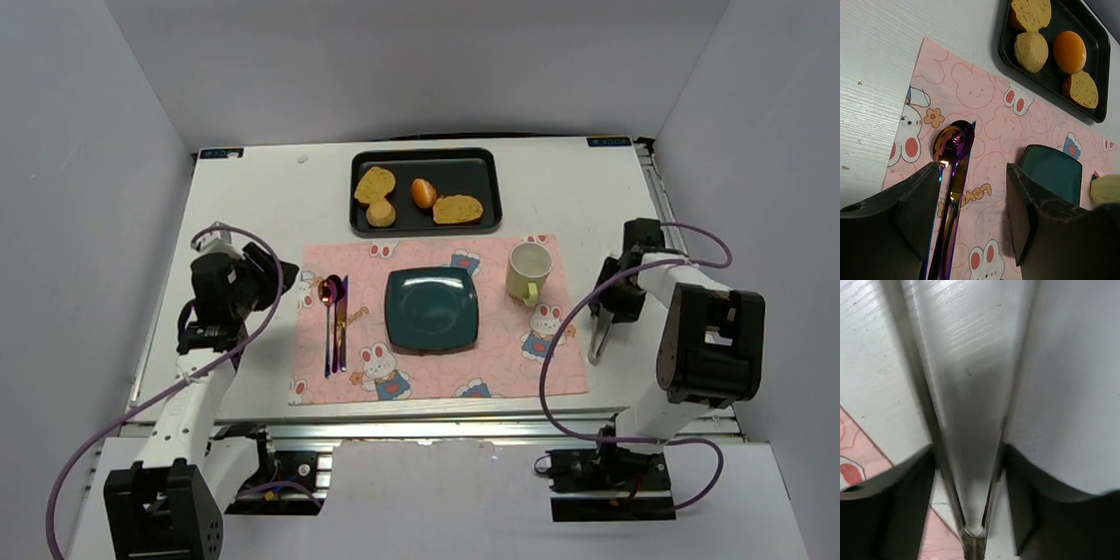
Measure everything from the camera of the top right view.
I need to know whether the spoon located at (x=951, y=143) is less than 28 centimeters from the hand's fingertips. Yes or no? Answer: yes
